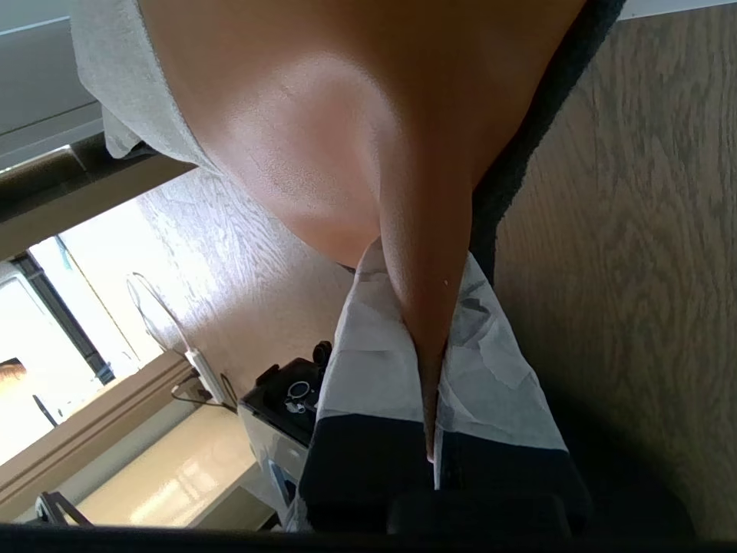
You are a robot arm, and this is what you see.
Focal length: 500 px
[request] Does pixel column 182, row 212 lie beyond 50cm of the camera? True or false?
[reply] true
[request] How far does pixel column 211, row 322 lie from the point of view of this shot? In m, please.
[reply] 1.378m
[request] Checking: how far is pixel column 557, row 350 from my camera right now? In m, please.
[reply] 0.520m
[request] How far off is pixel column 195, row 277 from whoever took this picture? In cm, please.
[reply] 125.2cm
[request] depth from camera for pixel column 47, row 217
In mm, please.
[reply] 671mm
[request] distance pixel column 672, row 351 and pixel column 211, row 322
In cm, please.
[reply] 118.2cm
